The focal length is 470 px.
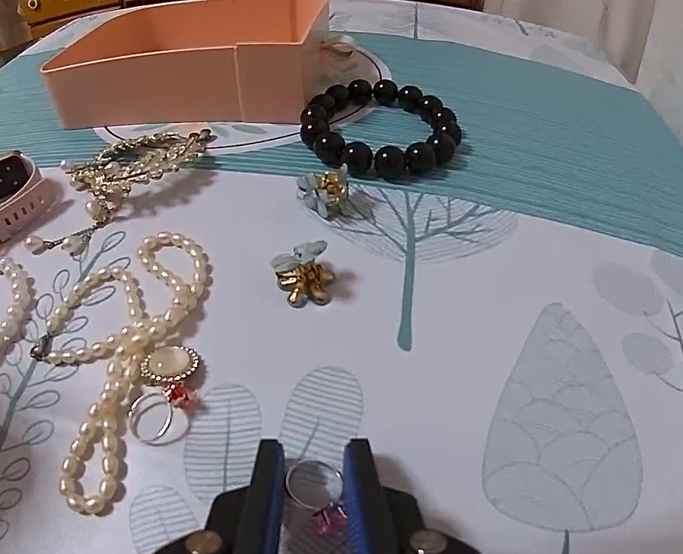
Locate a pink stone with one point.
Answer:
(319,493)

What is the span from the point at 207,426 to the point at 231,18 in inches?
12.45

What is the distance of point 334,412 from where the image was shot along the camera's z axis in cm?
13.7

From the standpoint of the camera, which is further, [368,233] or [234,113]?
[234,113]

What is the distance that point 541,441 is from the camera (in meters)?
0.13

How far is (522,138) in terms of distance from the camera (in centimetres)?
25.3

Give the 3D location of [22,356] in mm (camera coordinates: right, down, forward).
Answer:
(-122, 27, 146)

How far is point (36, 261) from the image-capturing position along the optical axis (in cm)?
18.0

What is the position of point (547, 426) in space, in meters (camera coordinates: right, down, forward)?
(0.067, 0.046, 0.134)

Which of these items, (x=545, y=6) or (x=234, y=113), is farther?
(x=545, y=6)

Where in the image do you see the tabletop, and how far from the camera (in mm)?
(538, 264), 183 mm

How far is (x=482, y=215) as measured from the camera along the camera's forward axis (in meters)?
0.20

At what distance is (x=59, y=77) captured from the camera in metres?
0.23

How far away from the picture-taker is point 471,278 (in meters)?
0.18

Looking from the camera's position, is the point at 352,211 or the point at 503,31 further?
the point at 503,31

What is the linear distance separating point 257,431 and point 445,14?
463 mm

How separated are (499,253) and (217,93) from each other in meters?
0.17

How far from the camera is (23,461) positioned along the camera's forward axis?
0.12m

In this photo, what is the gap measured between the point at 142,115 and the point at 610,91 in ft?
1.19
